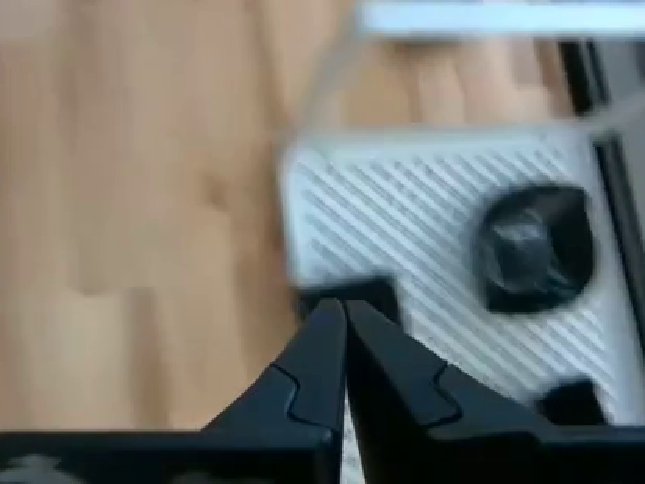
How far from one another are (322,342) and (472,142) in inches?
12.01

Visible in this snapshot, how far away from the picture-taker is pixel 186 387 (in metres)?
0.286

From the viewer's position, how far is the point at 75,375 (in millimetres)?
272

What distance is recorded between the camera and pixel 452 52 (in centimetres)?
36.9

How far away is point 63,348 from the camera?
27.3 centimetres

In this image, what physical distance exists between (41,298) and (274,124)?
171mm

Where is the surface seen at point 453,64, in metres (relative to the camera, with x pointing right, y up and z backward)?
(0.094, 0.127, -0.368)

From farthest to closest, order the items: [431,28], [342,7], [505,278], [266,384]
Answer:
[342,7]
[505,278]
[431,28]
[266,384]

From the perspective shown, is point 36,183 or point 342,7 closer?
point 36,183

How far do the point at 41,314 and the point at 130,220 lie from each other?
0.070 meters

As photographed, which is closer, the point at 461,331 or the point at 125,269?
the point at 125,269

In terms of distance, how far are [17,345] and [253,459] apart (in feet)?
0.936

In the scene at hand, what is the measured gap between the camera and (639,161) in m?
0.374

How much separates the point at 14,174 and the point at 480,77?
1.027 ft

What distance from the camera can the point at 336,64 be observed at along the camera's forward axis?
20.4 cm

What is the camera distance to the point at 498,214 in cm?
32.9

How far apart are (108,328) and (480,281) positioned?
222 mm

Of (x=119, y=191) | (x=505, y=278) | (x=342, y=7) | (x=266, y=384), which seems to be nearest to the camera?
(x=266, y=384)

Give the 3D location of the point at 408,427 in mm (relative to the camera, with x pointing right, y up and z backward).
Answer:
(11, -23, -65)

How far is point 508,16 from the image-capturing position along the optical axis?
0.192m

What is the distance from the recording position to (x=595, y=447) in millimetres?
35

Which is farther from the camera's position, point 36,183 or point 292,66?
point 292,66

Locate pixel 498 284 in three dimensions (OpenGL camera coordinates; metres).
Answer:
(0.108, -0.026, -0.316)
